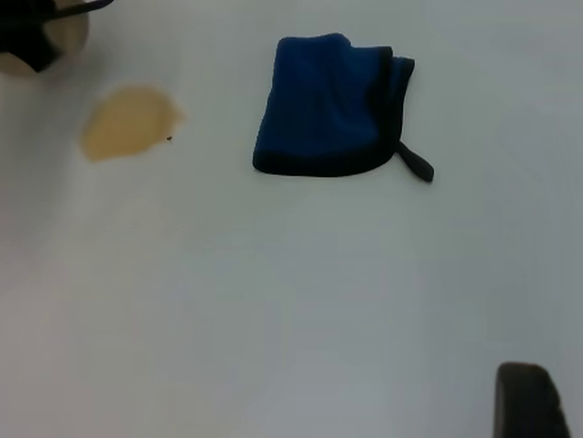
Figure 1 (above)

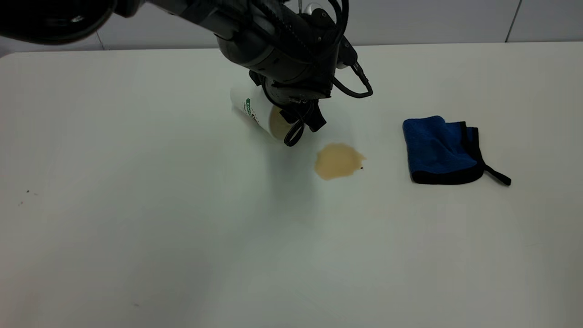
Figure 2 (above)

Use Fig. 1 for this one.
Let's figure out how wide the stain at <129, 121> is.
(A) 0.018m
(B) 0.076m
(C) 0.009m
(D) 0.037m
B
